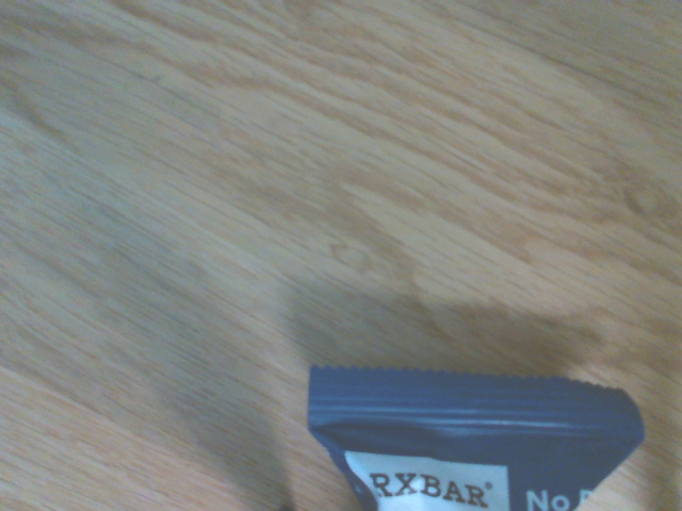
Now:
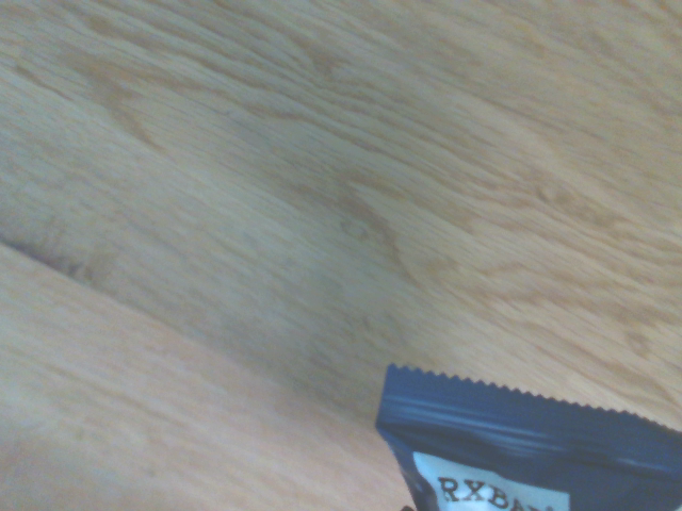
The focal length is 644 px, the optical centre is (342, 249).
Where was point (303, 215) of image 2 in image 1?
[273, 234]
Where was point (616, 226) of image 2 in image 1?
out of view
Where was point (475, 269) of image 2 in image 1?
[534, 315]
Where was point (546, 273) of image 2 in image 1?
[642, 320]
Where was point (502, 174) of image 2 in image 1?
[576, 169]
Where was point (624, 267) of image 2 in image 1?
out of view
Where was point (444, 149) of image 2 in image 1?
[487, 132]
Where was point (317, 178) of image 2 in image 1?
[293, 178]
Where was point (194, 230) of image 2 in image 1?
[111, 257]
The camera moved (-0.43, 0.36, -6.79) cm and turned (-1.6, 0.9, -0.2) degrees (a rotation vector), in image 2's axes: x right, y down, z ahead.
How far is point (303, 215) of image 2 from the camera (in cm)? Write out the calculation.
Same point in image 1: (273, 234)
Lens distortion: small
With the camera's turn undone = (273, 234) rotated by (1.6, -0.9, 0.2) degrees = (263, 216)
Shift in x = 263 - 303 = -40 px
Pixels from centre = 263 - 342 = -79 px
Depth = (focal length * move right - pixels from centre * move ahead) / shift = (644 * (-0.43) - (-79) * (-6.79)) / (-40) = (-276.92 - 536.41) / (-40) = -813.33 / (-40) = 20.3 cm
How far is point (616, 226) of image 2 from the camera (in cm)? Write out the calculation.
Same point in image 1: out of view, so can't triangulate
Estimated depth ~ 20.1 cm
